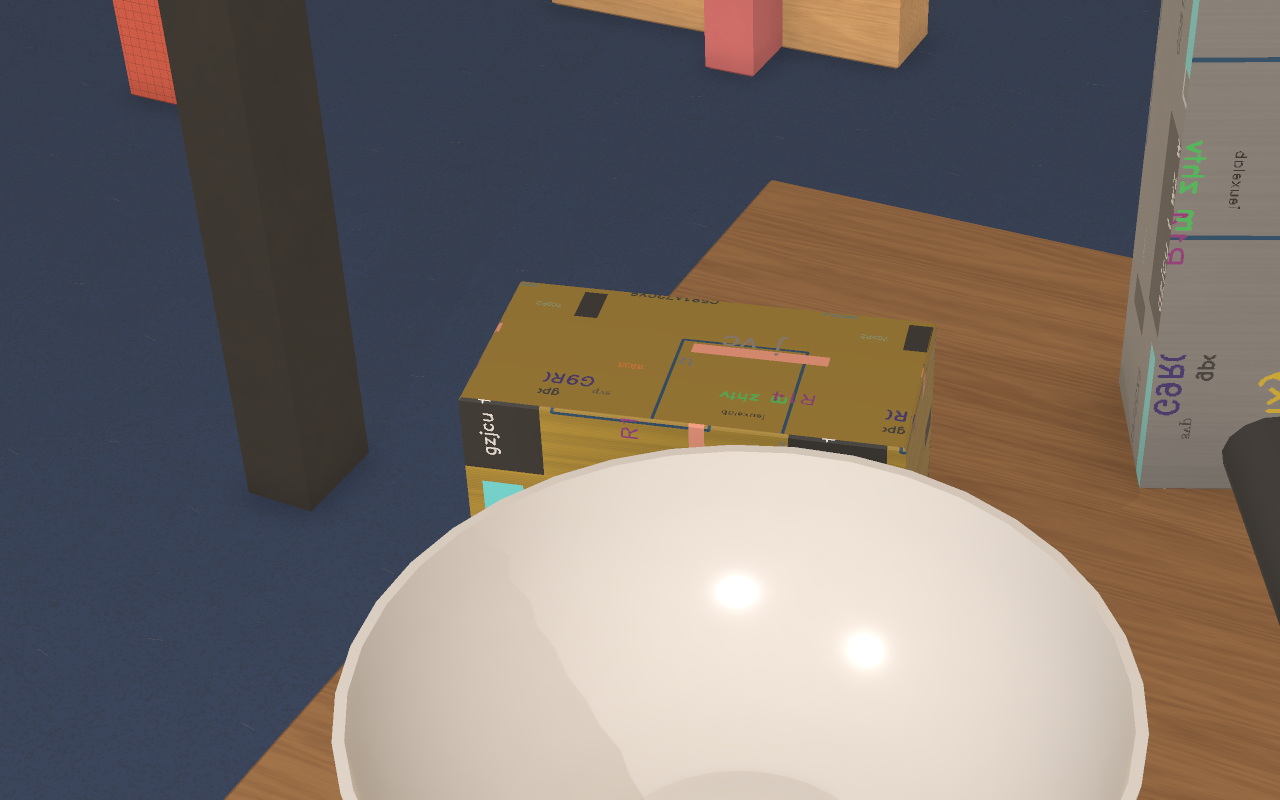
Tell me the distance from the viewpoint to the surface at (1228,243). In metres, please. 0.6 m.
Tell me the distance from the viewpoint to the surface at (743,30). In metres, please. 2.7 m.
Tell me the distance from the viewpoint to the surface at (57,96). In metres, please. 2.7 m.
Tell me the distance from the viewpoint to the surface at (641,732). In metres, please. 0.6 m.
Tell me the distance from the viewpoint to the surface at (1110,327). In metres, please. 0.8 m.
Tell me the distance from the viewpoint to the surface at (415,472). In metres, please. 2.1 m.
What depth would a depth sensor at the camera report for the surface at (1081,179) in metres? 2.5 m.
